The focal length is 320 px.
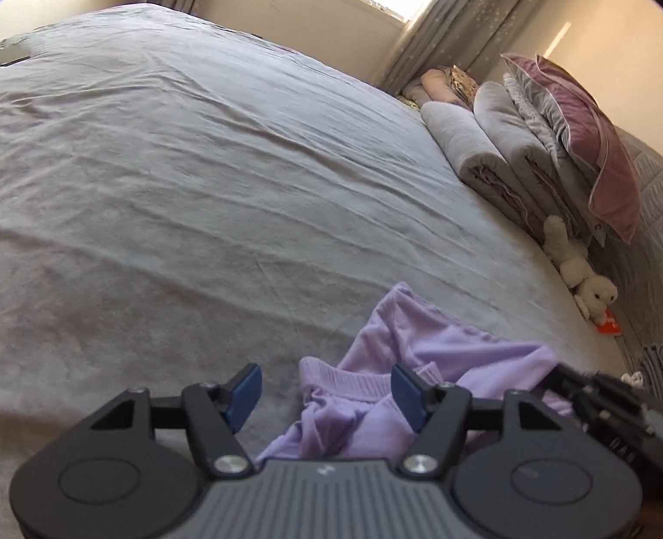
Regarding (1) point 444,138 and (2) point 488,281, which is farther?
(1) point 444,138

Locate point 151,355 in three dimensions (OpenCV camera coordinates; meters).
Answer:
(-0.102, 0.047, 0.158)

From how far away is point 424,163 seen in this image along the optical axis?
72.7cm

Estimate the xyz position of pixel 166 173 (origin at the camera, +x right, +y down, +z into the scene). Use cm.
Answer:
(-15.5, -9.4, 27.0)

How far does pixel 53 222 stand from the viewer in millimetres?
170

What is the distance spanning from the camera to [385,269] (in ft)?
1.086

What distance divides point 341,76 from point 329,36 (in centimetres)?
121.0

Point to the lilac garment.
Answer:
(421, 357)

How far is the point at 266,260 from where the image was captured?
25.7cm

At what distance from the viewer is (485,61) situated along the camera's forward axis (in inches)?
75.74

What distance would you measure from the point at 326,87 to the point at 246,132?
1.830 ft

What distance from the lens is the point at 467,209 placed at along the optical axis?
2.082ft

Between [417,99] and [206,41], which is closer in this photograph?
[206,41]

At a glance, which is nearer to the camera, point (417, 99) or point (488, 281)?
point (488, 281)

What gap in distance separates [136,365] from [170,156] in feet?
0.748

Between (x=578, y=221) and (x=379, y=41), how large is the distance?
1.932 meters

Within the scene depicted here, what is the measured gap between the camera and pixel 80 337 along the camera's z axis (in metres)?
0.139

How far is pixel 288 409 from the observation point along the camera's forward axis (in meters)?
0.179
